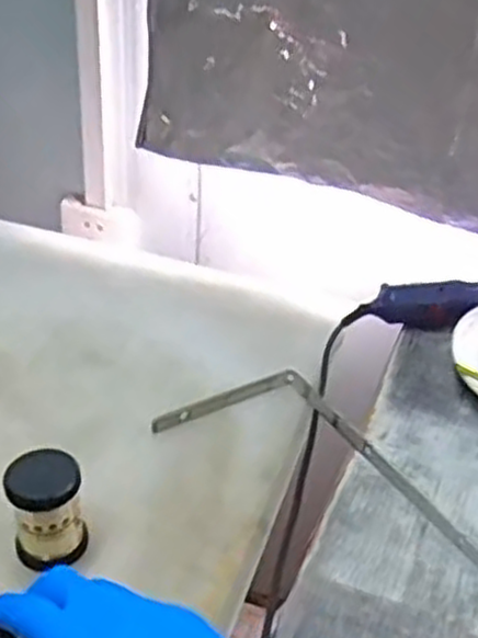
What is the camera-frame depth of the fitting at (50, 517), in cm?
53.2
